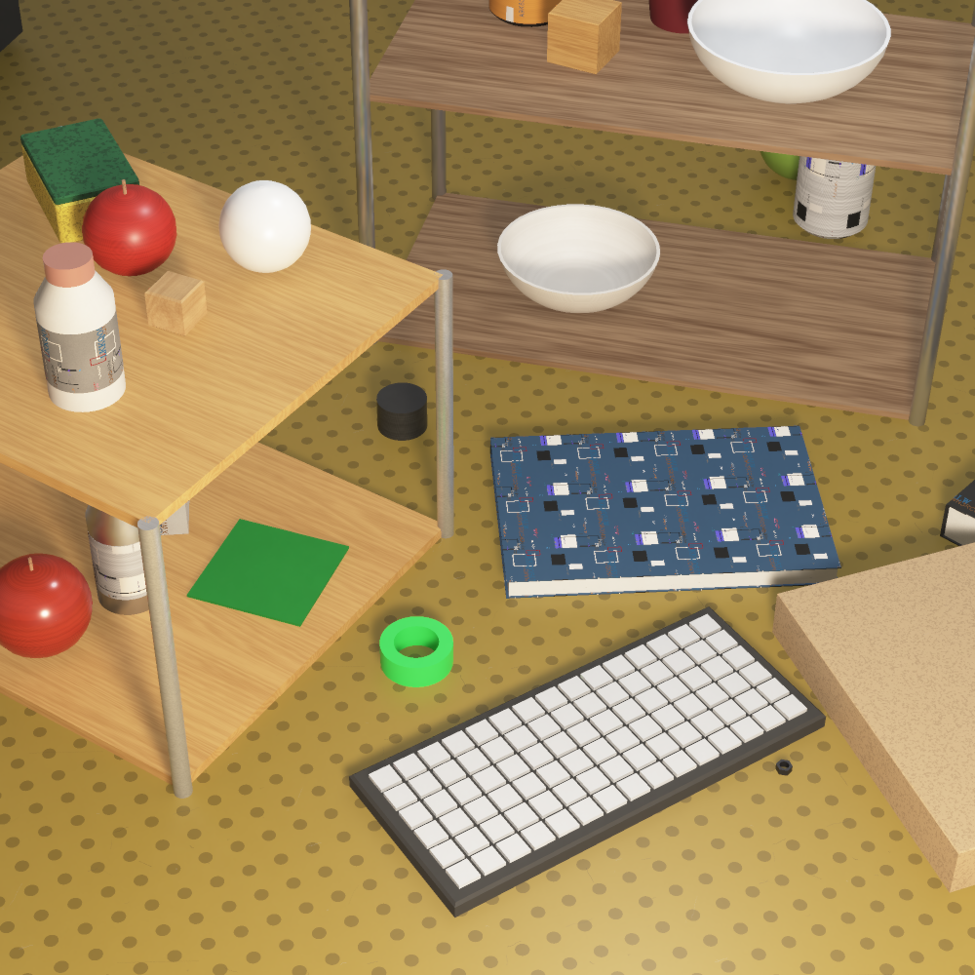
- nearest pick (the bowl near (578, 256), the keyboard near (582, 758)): The keyboard
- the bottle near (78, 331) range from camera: 1.28 m
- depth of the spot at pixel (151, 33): 2.19 m
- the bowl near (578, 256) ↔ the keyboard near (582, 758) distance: 0.60 m
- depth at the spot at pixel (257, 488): 1.62 m
